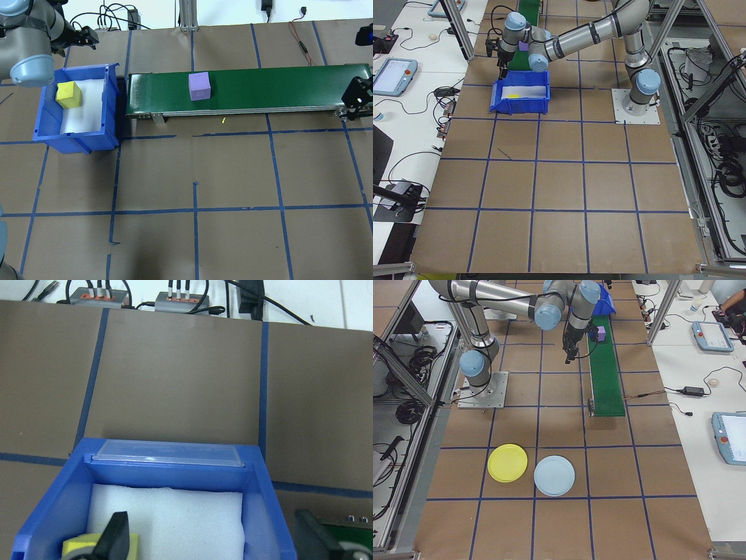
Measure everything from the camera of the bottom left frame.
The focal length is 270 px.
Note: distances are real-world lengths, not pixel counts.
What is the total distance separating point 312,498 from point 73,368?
0.37 meters

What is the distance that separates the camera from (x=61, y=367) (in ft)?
1.26

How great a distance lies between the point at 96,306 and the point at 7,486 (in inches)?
11.35

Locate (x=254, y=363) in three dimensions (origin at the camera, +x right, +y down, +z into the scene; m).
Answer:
(0.093, -0.082, 0.387)

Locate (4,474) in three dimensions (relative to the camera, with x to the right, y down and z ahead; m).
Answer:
(-0.229, 0.067, 0.334)

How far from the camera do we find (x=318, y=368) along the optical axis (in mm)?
386

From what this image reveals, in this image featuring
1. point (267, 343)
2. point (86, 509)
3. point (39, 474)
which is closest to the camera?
point (86, 509)

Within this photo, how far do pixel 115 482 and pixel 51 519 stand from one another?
0.09m

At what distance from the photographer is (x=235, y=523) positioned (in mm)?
292

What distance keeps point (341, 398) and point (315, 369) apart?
0.176 feet

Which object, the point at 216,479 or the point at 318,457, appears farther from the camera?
the point at 318,457

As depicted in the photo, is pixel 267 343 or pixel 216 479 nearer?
pixel 216 479

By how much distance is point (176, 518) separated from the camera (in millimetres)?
291

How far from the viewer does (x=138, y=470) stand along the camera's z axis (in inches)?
10.98

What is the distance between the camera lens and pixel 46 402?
1.203 feet

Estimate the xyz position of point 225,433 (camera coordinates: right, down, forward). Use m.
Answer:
(0.048, 0.018, 0.356)

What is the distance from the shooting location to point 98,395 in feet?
1.22

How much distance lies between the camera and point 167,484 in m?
0.30

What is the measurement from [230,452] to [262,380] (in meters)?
0.14

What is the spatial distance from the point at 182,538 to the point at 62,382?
0.26 m

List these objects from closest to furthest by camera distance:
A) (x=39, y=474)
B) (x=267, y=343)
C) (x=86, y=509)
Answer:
(x=86, y=509) < (x=39, y=474) < (x=267, y=343)

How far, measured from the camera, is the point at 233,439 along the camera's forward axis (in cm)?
35.5

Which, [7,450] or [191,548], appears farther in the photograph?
[7,450]
